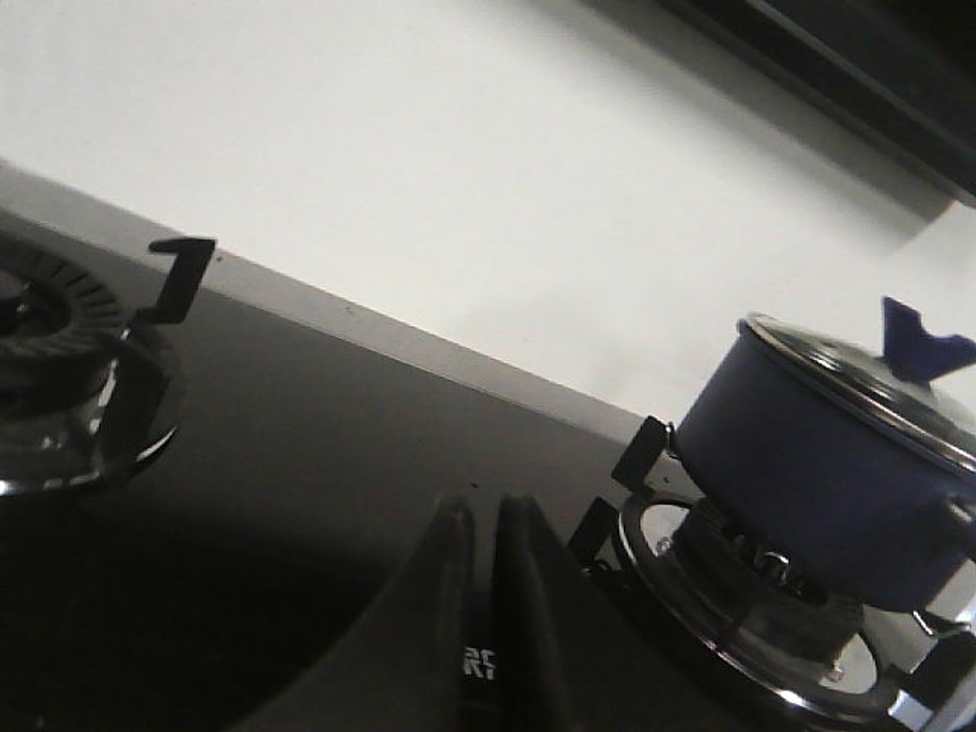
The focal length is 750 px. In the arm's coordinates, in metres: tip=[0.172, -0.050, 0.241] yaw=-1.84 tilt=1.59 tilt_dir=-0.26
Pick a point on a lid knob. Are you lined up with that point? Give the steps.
Lid knob: pixel (918, 340)
Where the gripper would land if lowered straight down: below the picture
Gap right in the picture: about 0.224 m
Gap up in the picture: about 0.258 m
Picture right, in the arm's axes = (cos(yaw), sin(yaw)) = (cos(-1.84), sin(-1.84)) = (-0.266, -0.964)
Picture up, in the arm's axes = (-sin(yaw), cos(yaw)) = (0.964, -0.266)
Move = gap right * picture right + gap up * picture up = 0.224 * (-0.266, -0.964) + 0.258 * (0.964, -0.266) = (0.189, -0.285) m
Goal = tip + move = (0.172, -0.050) + (0.189, -0.285) = (0.361, -0.335) m
Length of the move = sqrt(0.189^2 + (-0.285)^2) = 0.342 m
Lined up (within 0.02 m)? 0.342 >= 0.02, so no
